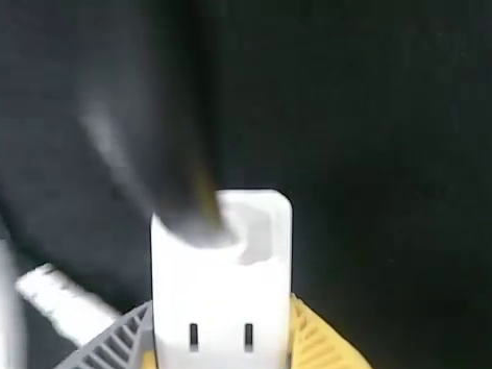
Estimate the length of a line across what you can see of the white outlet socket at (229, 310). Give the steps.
Real span ≈ 3.1 cm
Edge pixels: (153, 310), (288, 310)
Span in the image = 288 − 153 = 135 px
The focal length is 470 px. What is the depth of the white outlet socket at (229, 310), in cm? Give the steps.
Distance = focal length × real span ÷ span in the image = 470 × 3.1 ÷ 135 = 10.8 cm
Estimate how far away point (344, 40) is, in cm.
13.5
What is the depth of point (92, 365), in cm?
10.2
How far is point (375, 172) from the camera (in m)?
0.142
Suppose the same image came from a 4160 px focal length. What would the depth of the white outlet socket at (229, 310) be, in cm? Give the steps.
Distance = focal length × real span ÷ span in the image = 4160 × 3.1 ÷ 135 = 95.5 cm
